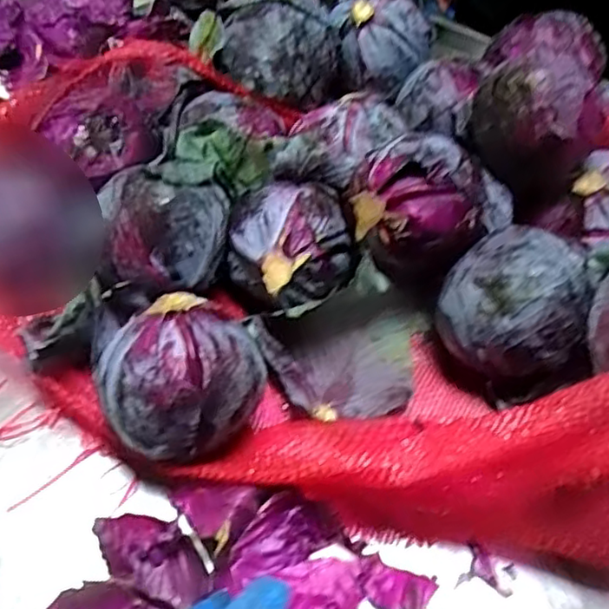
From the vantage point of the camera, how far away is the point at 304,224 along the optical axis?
22.74 inches

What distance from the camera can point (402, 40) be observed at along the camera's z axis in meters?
0.791

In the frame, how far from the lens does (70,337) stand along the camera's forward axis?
1.721ft

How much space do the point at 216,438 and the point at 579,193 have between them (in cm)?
42.1

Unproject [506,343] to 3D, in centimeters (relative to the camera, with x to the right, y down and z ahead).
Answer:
(17.4, 3.4, 54.3)

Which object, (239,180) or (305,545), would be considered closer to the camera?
(305,545)

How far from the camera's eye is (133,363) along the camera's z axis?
1.525ft

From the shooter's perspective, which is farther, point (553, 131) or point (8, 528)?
point (553, 131)

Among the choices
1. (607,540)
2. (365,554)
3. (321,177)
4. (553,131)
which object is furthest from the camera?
(321,177)

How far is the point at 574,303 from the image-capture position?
0.531m

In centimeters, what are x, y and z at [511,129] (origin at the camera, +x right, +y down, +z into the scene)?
(19.6, -16.6, 59.7)

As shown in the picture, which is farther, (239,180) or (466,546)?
(239,180)

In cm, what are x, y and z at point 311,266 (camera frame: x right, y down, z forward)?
(0.6, -3.5, 58.3)

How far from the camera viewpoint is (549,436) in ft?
1.372

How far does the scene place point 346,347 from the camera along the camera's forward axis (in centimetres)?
63.2

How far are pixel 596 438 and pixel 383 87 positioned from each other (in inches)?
22.57

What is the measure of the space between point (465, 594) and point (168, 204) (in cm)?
40.2

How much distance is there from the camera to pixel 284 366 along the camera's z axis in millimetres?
586

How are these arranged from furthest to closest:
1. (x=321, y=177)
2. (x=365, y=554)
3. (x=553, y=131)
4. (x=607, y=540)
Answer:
(x=321, y=177), (x=553, y=131), (x=365, y=554), (x=607, y=540)

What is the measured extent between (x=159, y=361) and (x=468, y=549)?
29.7 centimetres

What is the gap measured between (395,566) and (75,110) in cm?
51.2

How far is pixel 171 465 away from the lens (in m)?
0.495

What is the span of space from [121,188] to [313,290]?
196 millimetres
